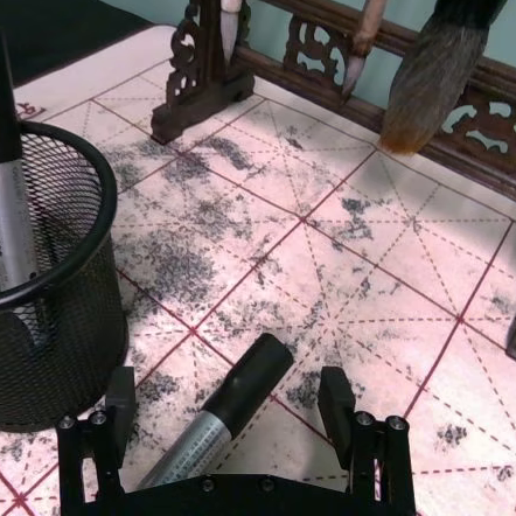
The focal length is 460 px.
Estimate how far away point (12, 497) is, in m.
0.174
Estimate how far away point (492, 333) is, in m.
0.232
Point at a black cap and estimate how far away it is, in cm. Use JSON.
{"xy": [264, 363], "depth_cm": 20.0}
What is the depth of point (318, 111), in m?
0.355
